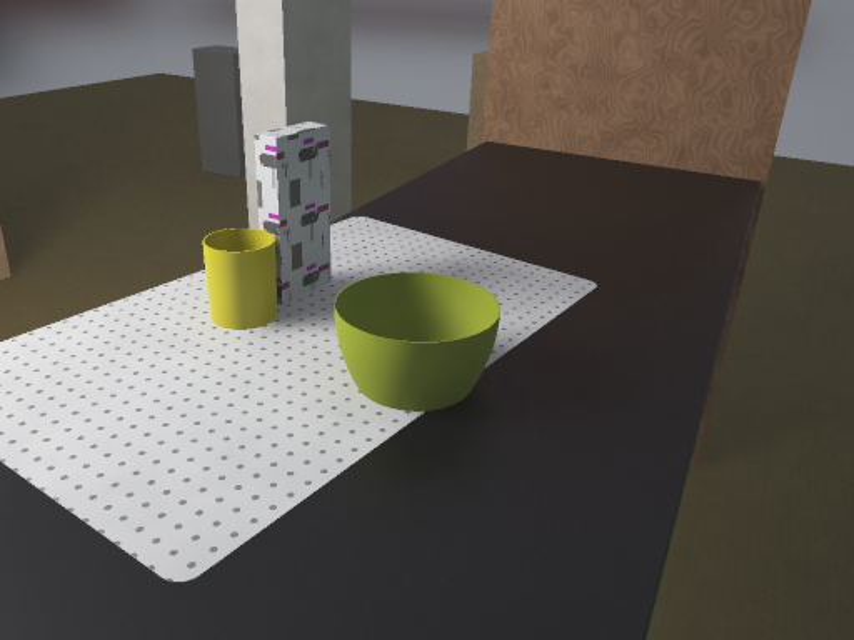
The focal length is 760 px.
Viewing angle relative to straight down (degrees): 64°
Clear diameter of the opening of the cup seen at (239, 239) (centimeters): 7.0cm
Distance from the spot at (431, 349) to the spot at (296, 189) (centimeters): 29.6cm
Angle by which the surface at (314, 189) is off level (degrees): 90°
